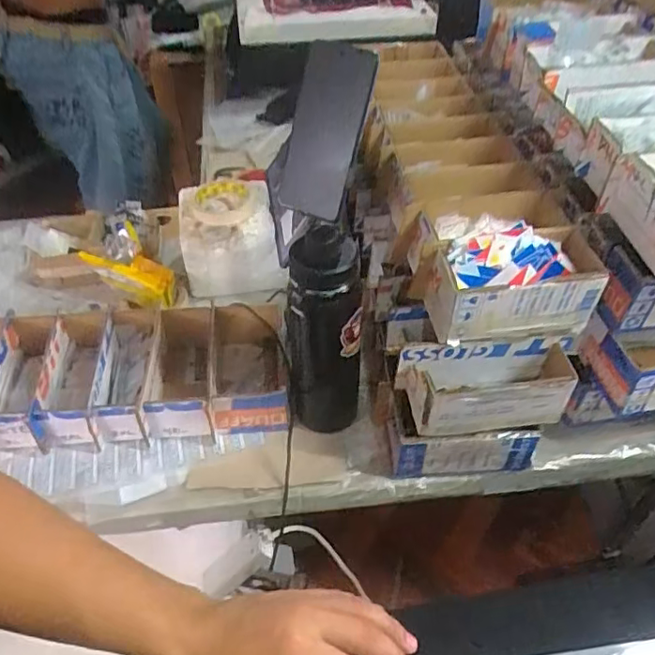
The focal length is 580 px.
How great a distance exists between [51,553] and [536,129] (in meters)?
0.707

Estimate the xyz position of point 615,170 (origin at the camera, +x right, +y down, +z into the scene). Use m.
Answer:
(0.284, -0.155, 0.569)

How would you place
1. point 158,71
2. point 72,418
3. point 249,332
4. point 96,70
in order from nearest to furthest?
point 72,418 < point 249,332 < point 96,70 < point 158,71

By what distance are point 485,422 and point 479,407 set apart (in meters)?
0.031

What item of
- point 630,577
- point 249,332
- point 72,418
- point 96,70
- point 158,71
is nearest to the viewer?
point 630,577

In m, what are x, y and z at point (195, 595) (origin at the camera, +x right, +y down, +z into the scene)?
(-0.093, 0.188, 0.405)

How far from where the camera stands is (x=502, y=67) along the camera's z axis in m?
0.834

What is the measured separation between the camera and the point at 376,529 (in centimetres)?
139.9

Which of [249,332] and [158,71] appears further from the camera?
[158,71]

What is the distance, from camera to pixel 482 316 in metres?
0.566

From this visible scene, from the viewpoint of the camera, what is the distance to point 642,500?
98.8cm

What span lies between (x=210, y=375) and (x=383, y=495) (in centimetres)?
25.0

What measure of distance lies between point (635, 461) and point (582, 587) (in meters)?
0.260

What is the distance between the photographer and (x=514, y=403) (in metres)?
0.583

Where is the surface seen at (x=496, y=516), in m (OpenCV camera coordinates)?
(0.402, 0.449, 1.367)

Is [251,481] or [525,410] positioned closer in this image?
[525,410]

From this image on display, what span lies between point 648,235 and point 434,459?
1.026ft

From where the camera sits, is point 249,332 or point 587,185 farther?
point 249,332

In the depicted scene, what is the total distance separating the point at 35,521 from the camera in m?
0.379

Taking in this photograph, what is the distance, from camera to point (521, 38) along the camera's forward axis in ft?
2.620

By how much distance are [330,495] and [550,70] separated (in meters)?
0.570

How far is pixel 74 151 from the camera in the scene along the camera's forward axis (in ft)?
4.952

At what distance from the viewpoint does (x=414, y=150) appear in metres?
0.746
